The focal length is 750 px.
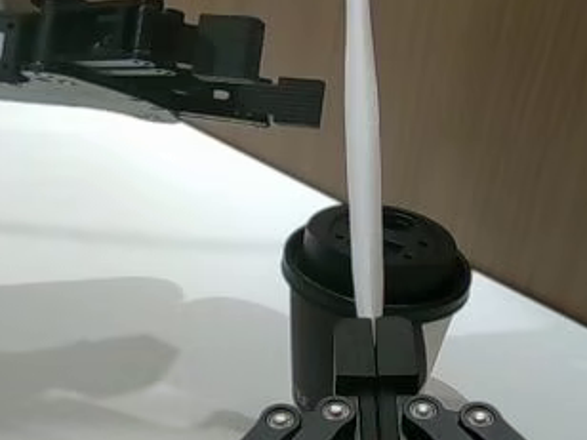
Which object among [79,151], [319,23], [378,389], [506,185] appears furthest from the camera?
[79,151]

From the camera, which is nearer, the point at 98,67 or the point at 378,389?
the point at 378,389

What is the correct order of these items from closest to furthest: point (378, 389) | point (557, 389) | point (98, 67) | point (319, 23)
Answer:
point (378, 389), point (98, 67), point (557, 389), point (319, 23)

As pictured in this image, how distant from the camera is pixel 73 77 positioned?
0.262 meters

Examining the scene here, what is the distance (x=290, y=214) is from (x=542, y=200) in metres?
0.203

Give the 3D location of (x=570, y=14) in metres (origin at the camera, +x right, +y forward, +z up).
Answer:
(0.173, 0.460, 0.128)

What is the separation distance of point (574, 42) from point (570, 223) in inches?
4.63

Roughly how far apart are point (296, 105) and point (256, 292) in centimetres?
22.2

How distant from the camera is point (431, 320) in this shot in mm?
329

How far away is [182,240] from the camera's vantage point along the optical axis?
1.824 ft

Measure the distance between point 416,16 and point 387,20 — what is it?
1.03 inches

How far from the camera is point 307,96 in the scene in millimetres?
306

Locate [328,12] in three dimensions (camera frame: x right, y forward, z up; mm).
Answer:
(29, 602, 167)

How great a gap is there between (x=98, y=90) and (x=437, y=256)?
0.165 metres

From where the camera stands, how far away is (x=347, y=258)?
0.335 metres

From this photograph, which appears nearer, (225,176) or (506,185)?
(506,185)

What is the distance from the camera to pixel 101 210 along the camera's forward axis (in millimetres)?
588

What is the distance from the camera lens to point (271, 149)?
695mm

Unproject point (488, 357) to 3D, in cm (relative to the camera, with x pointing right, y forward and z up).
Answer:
(12.2, 46.0, -8.5)

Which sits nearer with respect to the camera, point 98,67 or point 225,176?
point 98,67

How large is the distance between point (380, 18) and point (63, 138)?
1.070ft

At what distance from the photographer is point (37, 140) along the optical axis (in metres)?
0.703

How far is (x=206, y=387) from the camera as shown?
1.360ft
